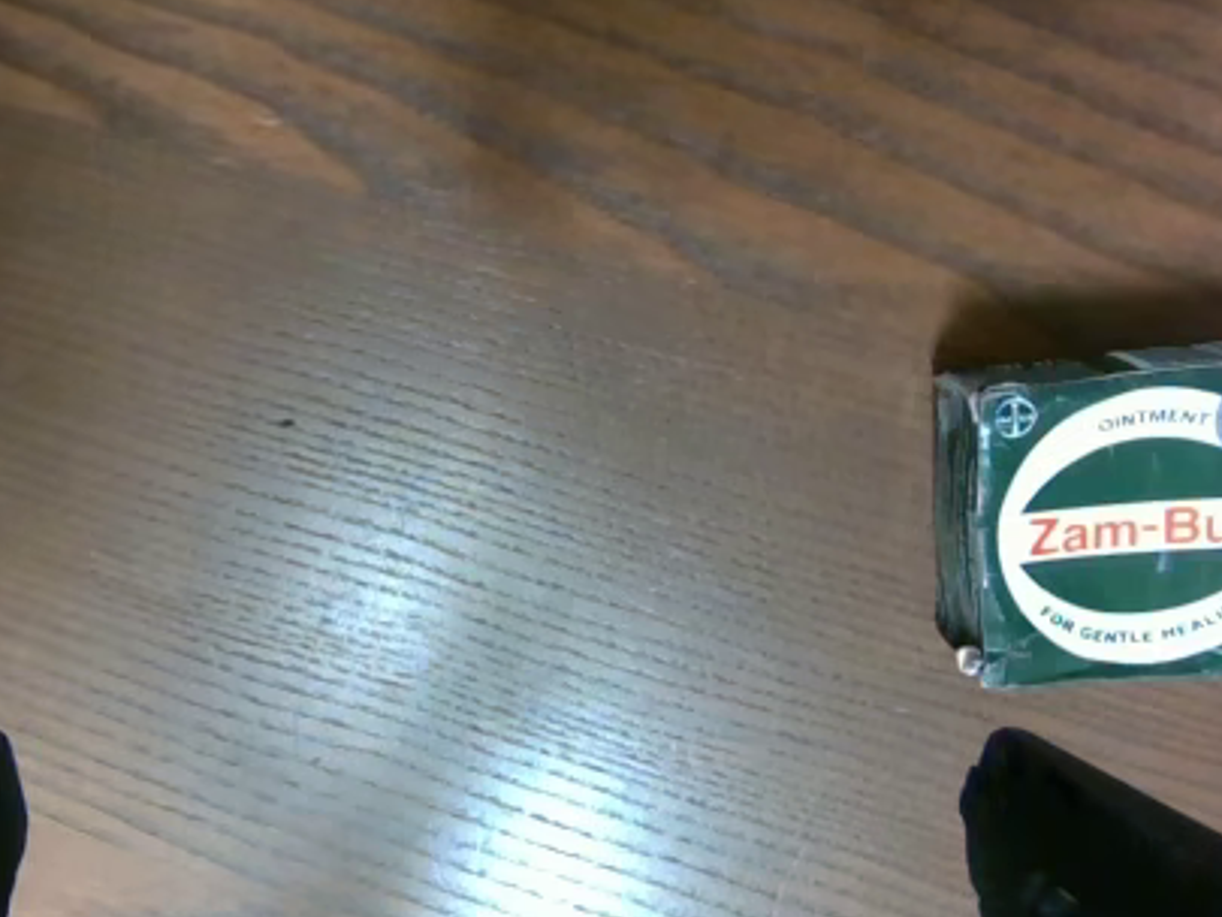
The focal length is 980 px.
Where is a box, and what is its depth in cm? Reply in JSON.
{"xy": [1129, 460], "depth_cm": 18.3}
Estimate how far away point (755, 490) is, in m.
0.216
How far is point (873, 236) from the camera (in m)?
0.201
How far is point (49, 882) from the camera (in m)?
0.261
